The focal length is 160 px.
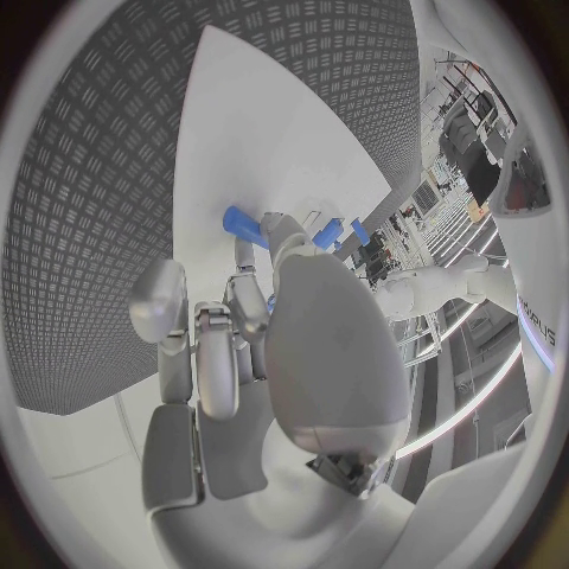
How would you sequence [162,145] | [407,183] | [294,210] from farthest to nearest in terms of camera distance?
[407,183], [294,210], [162,145]

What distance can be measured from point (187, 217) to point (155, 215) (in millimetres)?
20

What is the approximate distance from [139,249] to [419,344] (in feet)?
10.296

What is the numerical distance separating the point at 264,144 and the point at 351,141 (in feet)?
0.276

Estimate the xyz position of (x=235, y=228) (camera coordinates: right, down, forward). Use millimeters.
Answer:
(-29, -30, 103)

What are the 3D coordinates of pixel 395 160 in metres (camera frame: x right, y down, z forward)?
(0.183, -0.155, 0.180)

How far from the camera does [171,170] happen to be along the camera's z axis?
0.063m

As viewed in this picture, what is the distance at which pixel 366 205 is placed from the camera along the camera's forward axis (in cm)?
25.6

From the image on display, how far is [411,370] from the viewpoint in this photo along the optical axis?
1.856m

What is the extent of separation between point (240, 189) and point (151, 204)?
55 millimetres

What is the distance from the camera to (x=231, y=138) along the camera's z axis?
0.065 metres

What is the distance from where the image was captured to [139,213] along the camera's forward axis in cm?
6.6

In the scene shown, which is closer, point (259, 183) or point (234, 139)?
point (234, 139)

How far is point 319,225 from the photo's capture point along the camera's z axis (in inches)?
6.96

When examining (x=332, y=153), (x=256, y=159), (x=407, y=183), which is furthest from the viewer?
(x=407, y=183)

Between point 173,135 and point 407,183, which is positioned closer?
point 173,135

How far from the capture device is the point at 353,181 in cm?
16.5

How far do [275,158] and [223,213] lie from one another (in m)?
0.046

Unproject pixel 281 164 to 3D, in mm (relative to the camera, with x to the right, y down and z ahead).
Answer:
(2, -65, 96)

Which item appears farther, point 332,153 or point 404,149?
point 404,149

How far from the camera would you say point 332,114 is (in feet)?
0.260

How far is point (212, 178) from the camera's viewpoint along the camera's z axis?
77mm

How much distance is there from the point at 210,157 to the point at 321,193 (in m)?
0.117
